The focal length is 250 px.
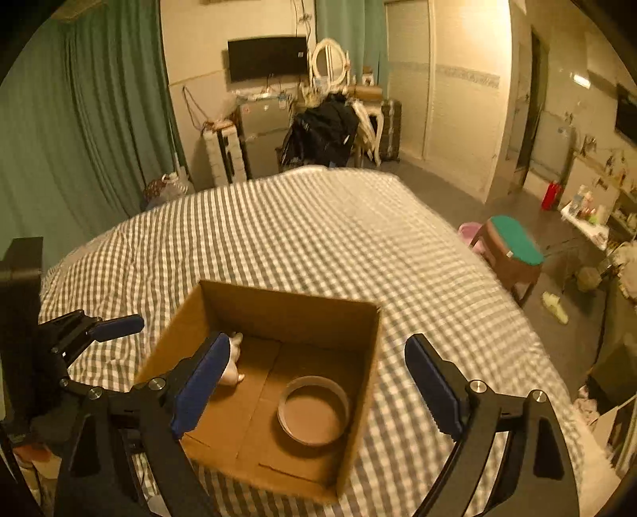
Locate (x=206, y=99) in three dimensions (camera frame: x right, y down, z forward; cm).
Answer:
(-100.5, -150.4, 165.0)

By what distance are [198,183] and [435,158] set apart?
2.423m

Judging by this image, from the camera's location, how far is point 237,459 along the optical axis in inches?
8.30

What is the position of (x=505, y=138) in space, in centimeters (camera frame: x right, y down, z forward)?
(158.7, -109.0, 142.0)

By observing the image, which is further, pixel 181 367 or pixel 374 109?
pixel 374 109

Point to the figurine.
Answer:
[233,364]

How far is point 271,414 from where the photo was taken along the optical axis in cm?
25.6

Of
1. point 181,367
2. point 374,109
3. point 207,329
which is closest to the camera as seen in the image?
point 181,367

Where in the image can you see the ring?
(315, 410)

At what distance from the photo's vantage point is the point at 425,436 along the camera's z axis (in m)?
0.216

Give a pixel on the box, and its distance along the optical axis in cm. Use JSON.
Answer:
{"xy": [358, 358], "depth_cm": 30.2}

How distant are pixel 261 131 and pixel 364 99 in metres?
0.992

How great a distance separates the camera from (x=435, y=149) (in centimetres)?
211.0

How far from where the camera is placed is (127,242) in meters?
0.472

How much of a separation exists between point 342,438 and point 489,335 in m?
0.257

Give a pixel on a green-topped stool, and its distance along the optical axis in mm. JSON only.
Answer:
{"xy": [514, 247], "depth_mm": 730}

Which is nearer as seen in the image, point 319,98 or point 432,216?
point 432,216

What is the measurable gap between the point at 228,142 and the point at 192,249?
158.2cm

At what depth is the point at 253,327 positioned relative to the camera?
1.047 ft

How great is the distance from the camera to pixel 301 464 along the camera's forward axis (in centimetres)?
20.9

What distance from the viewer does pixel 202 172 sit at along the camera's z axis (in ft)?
6.808
